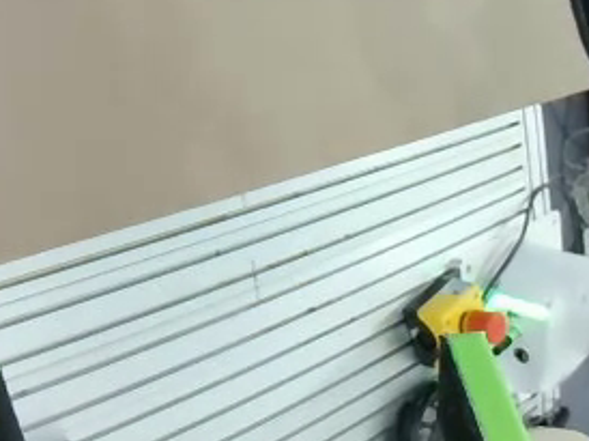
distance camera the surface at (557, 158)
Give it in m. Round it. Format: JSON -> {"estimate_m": 2.51}
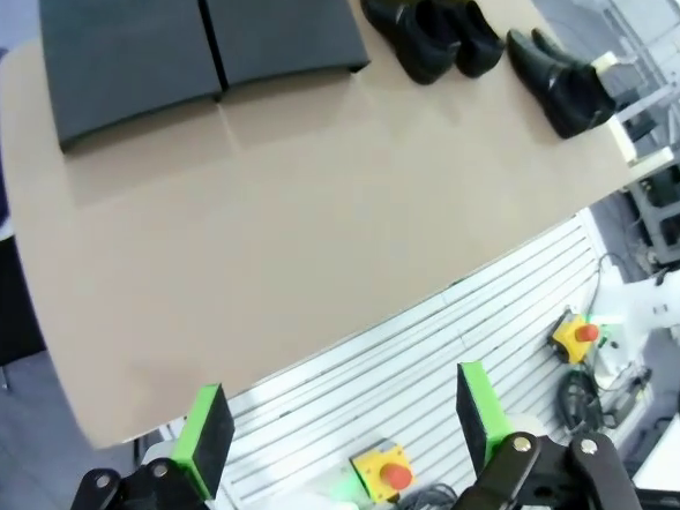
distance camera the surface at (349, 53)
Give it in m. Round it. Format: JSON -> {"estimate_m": 0.55}
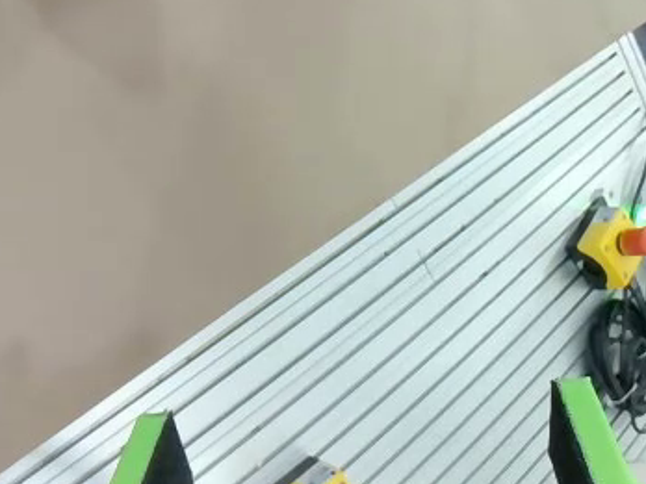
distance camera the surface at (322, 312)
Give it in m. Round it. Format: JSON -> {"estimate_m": 0.64}
